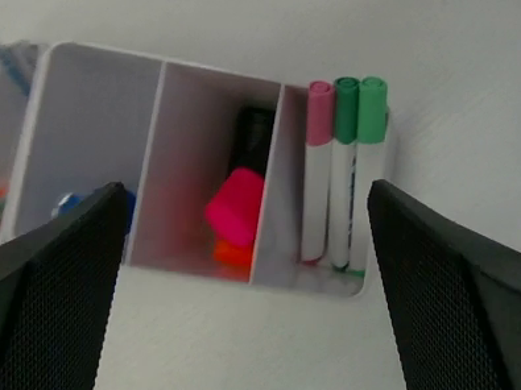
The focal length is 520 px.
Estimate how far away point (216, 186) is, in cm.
29.6
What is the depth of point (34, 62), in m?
0.246
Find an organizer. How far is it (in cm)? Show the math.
Position in the image: (173, 106)
Edge pixels: (131, 264), (170, 61)
Size in pixels = √((170 − 131)² + (264 − 61)²) = 207 px
True size ≈ 9.2 cm
Depth = focal length × true size ÷ size in pixels = 520 × 9.2 ÷ 207 = 23.1 cm
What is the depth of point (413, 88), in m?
0.310
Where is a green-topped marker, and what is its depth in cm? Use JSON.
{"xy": [343, 149], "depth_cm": 24.4}
